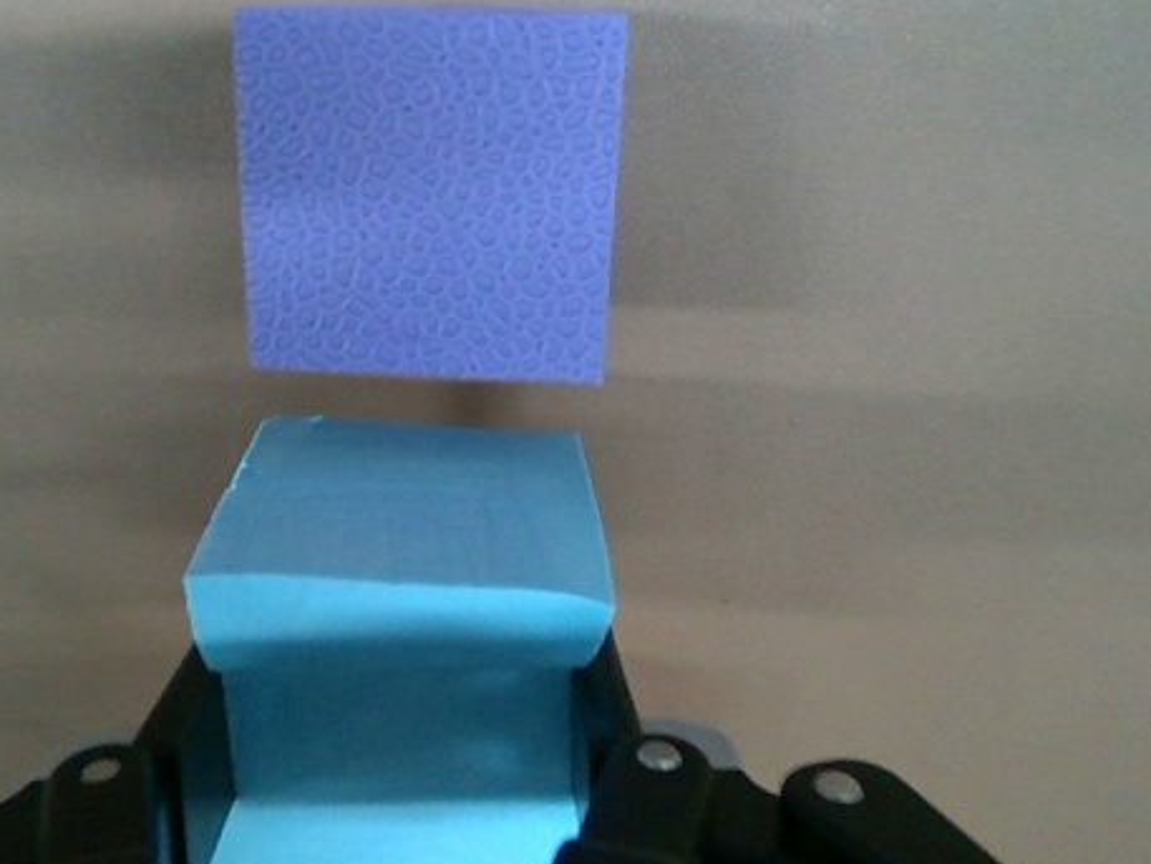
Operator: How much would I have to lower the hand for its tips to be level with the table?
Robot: ~8.2 cm.
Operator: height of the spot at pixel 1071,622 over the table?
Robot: ~0.0 cm.
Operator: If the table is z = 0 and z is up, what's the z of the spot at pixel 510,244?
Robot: ~6.1 cm.
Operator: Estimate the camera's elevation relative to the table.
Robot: ~21.6 cm.
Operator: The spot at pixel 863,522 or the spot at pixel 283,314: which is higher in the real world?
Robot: The spot at pixel 283,314.
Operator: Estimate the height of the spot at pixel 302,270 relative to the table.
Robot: ~6.1 cm.
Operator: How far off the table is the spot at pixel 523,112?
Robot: ~6.0 cm.
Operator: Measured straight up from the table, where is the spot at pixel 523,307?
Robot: ~6.1 cm.
